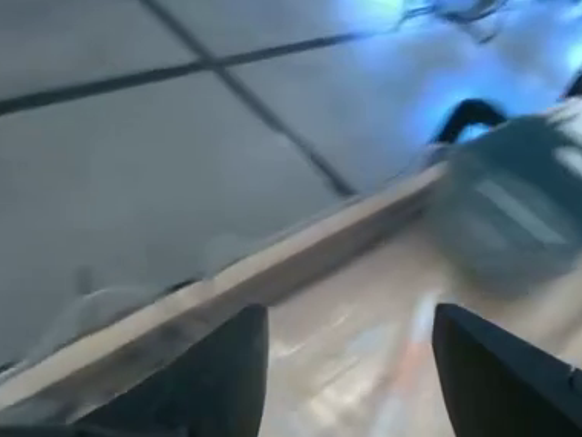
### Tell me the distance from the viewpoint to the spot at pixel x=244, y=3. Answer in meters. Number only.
2.58

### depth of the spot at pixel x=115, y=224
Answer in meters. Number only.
1.45

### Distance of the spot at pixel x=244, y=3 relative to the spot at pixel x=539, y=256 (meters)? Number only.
2.51

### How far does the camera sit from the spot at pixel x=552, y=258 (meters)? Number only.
0.36

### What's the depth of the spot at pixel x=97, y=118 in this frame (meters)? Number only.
1.73

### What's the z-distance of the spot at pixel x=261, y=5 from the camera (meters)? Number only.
2.61

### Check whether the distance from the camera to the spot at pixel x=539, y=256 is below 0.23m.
No

